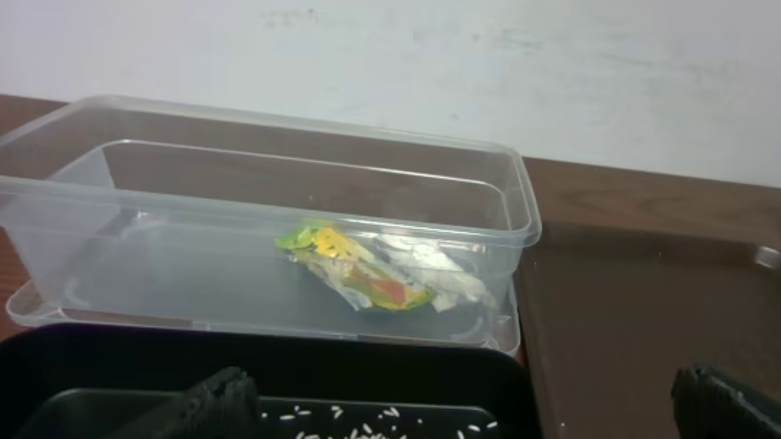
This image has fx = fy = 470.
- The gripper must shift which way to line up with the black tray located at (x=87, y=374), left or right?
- Left
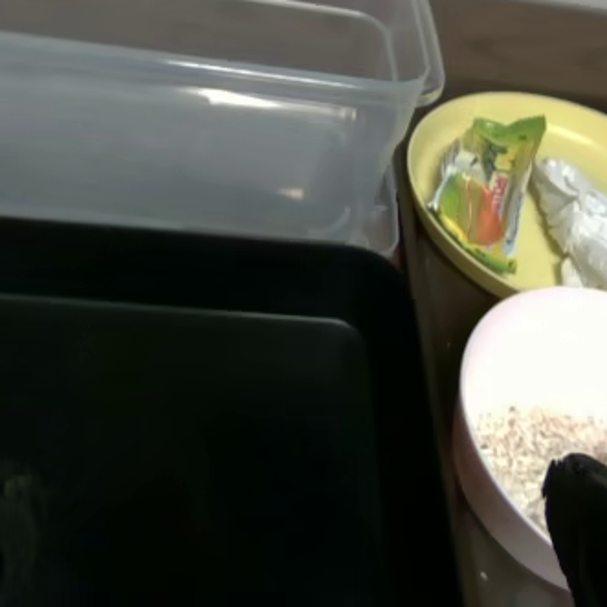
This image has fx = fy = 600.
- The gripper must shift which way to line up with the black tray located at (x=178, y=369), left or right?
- Left
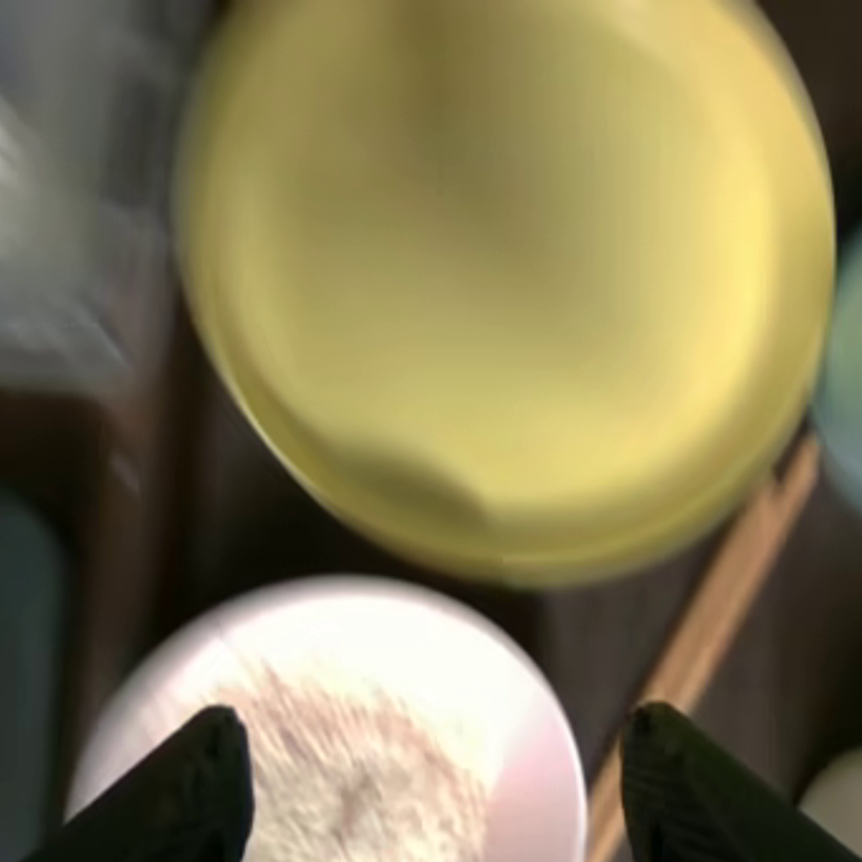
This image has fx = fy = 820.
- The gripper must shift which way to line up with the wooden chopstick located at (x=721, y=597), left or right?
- Right
